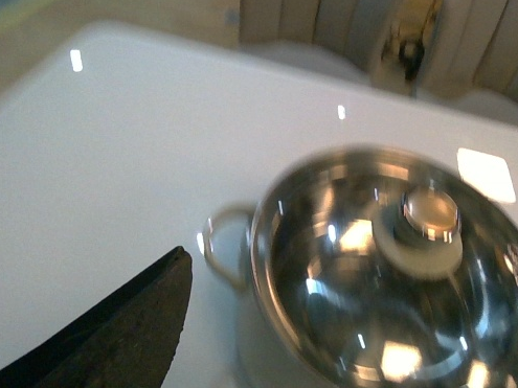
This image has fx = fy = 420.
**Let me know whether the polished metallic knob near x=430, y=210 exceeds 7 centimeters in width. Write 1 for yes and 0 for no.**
0

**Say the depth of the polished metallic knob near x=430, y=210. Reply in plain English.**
The polished metallic knob near x=430, y=210 appears at a camera distance of 29.1 centimeters.

